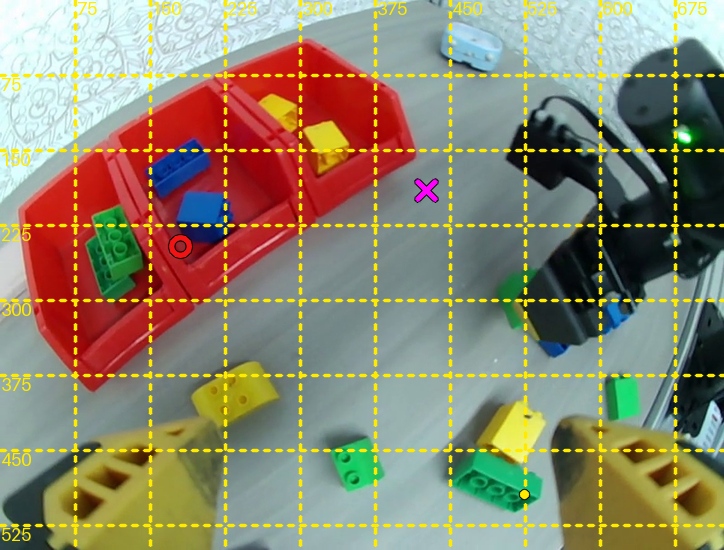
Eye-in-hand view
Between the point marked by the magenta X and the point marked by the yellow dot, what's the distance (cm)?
29.3
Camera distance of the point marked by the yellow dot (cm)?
22.7
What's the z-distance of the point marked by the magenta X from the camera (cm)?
37.3
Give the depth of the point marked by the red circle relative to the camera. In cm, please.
30.5
